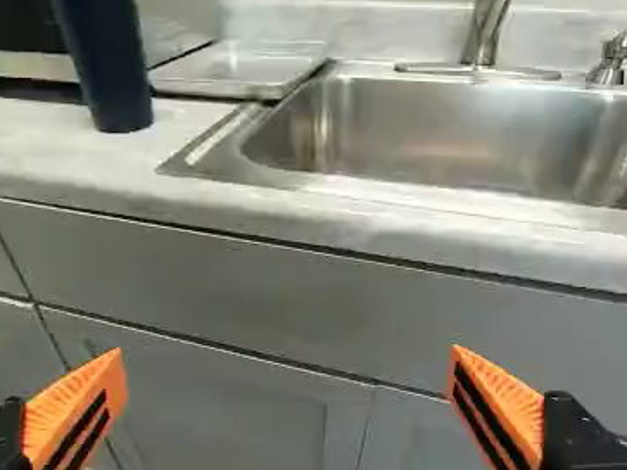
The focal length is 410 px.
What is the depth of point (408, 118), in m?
0.718
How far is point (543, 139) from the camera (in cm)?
66.9
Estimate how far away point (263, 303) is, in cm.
42.3
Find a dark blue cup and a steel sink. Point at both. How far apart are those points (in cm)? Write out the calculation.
Dark blue cup: at (101, 44), depth ≈ 43.4 cm
Steel sink: at (529, 156), depth ≈ 68.7 cm
Gap in the image plane ≈ 60.6 cm
Depth gap = 68.7 - 43.4 = 25.3 cm
Total distance = √(gap in the image plane² + depth gap²) = √(60.6² + 25.3²) = 65.7 cm
